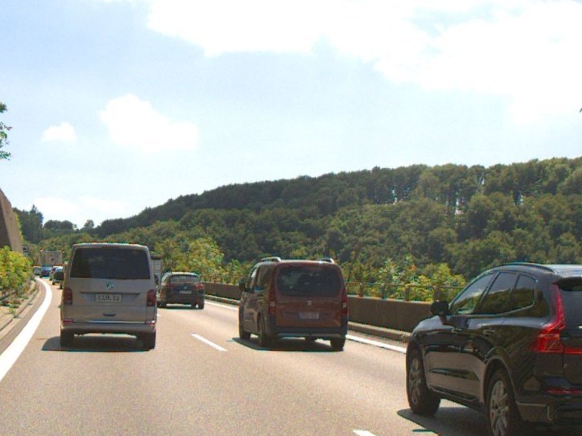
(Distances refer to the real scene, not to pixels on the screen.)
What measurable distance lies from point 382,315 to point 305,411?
20.5 meters

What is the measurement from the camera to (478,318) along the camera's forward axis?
12.2m

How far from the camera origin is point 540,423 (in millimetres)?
10309

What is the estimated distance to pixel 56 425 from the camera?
456 inches

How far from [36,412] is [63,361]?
697 cm

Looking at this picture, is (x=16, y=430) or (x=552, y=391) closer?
(x=552, y=391)

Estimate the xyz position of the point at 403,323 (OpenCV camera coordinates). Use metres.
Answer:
(2.85, 2.59, 31.67)

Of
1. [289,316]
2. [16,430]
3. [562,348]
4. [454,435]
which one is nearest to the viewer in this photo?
[562,348]

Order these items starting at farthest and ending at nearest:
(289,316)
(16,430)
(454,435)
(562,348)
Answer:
(289,316), (454,435), (16,430), (562,348)

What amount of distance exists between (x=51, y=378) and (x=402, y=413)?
17.5 ft

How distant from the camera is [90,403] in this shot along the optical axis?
44.0 ft

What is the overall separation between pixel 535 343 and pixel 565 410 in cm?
54

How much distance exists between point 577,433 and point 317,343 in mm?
16885

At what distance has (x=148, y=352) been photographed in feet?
72.3

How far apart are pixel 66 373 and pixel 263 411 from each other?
483cm

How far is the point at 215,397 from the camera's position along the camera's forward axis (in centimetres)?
1481

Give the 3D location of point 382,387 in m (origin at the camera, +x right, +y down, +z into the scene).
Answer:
(1.24, 2.21, 16.81)

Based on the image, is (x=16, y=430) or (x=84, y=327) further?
(x=84, y=327)

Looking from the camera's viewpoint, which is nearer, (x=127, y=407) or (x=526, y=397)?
(x=526, y=397)

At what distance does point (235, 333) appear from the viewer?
2967 centimetres

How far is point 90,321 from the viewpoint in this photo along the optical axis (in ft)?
72.5

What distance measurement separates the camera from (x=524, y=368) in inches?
433

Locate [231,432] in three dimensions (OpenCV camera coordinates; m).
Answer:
(-0.55, 1.92, 11.36)
